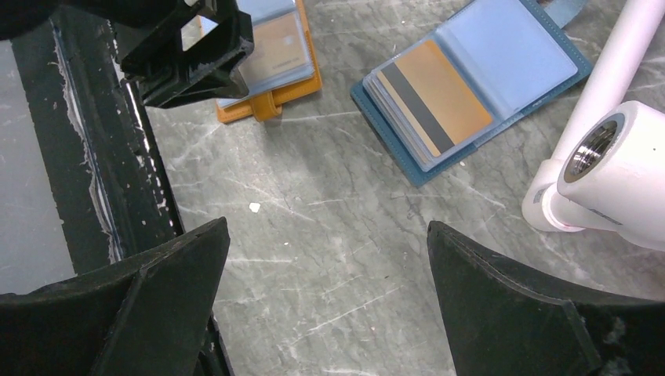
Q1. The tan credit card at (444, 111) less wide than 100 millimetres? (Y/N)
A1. Y

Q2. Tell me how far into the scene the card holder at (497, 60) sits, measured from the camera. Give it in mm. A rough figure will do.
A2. 266 millimetres

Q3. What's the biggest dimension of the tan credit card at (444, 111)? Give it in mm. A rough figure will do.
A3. 86 millimetres

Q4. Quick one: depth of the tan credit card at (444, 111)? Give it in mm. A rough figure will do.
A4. 268 millimetres

